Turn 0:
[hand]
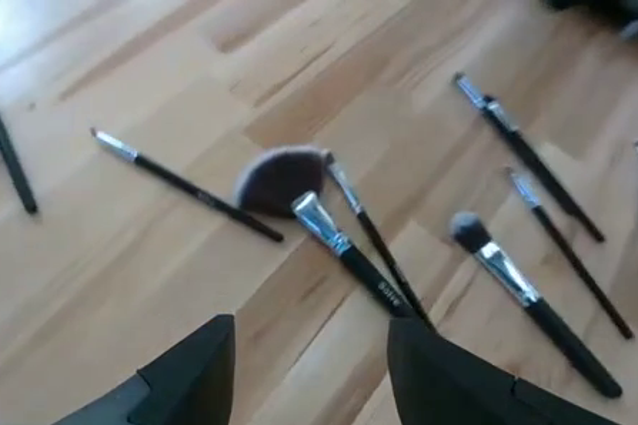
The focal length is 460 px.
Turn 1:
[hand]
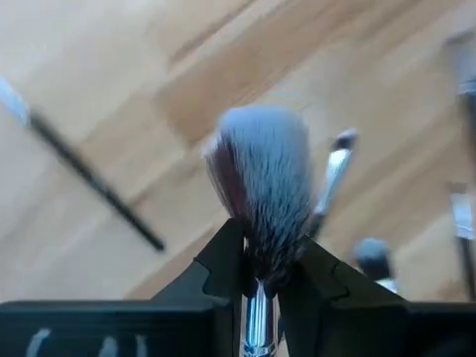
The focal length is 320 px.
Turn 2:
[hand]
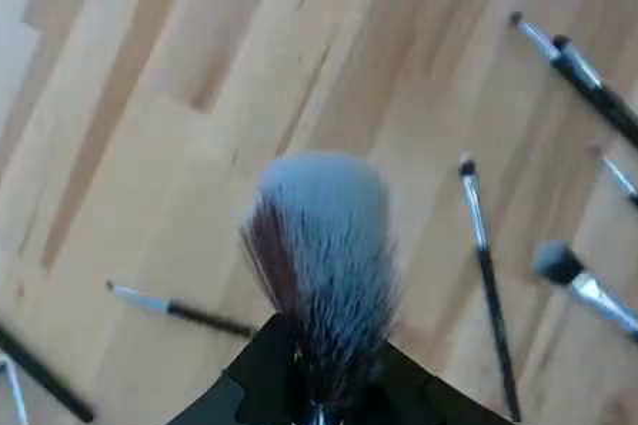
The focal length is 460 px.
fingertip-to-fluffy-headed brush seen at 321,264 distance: 3.7 centimetres
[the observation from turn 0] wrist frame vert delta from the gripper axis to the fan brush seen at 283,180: Up by 0.3 centimetres
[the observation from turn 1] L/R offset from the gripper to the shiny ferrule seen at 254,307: Left by 0.4 centimetres
